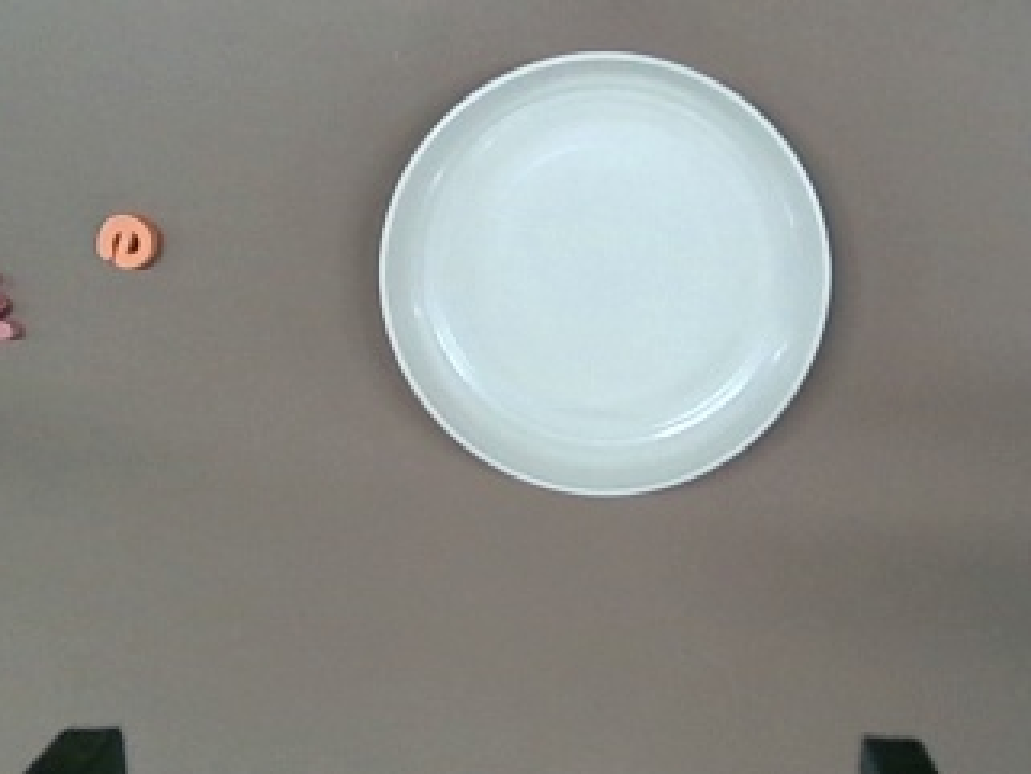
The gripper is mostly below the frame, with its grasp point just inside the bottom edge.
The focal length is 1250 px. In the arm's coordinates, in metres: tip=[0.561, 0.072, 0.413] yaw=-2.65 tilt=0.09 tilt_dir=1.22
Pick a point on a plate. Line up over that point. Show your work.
Plate: pixel (602, 252)
Spot straight below the gripper: (614, 286)
Offset right in the image ≈ -0.005 m
Offset up in the image ≈ 0.016 m
Image right, in the arm's axes = (cos(yaw), sin(yaw)) = (cos(-2.65), sin(-2.65)) = (-0.882, -0.472)
Image up, in the arm's axes = (-sin(yaw), cos(yaw)) = (0.472, -0.882)
Move = offset right · image right + offset up · image up = -0.005 · (-0.882, -0.472) + 0.016 · (0.472, -0.882) = (0.012, -0.012) m
Goal = tip + move = (0.561, 0.072) + (0.012, -0.012) = (0.573, 0.060) m
Distance to move = √(0.012² + (-0.012)²) = 0.017 m
Lined up before the move (within 0.02 m)? 0.017 < 0.02, so yes
